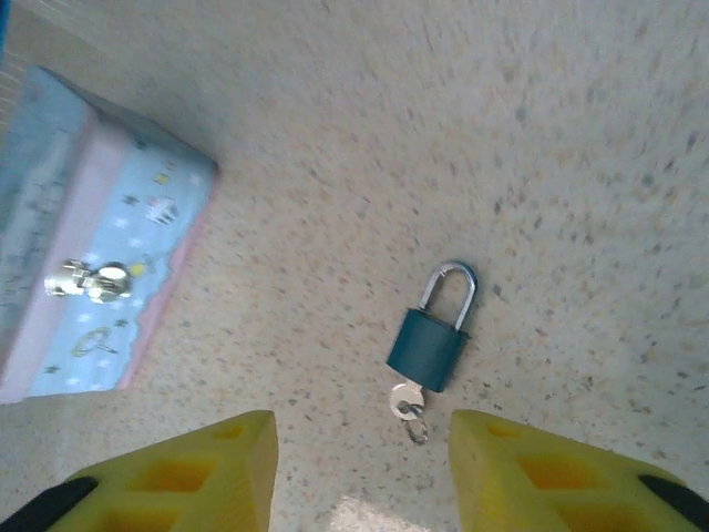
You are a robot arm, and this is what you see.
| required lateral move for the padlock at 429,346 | Right |
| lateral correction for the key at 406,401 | Right |
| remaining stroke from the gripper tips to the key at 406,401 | 6 cm |
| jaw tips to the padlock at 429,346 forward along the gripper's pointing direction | 6 cm |
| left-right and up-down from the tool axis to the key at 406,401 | 2 cm to the right and 5 cm down |
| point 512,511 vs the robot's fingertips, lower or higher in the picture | Lower |
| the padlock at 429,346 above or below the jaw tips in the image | Above |
